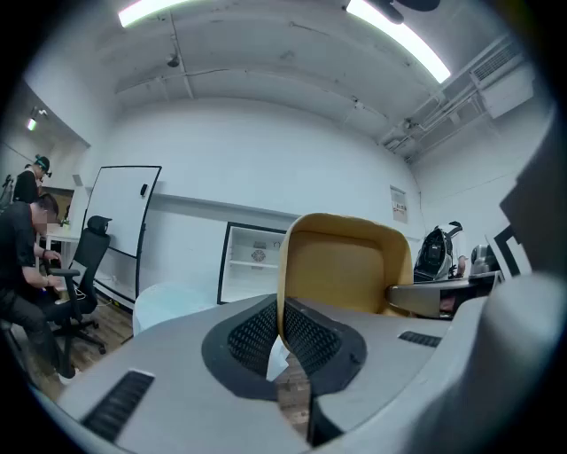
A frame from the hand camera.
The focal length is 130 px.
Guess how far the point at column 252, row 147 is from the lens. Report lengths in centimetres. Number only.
135.0

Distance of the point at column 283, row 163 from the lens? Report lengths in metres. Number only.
1.396

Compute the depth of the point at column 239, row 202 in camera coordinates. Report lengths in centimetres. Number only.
123.6

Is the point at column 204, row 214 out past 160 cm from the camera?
no

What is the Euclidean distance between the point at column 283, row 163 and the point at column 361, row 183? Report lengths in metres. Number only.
1.050

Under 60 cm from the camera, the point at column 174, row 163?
no

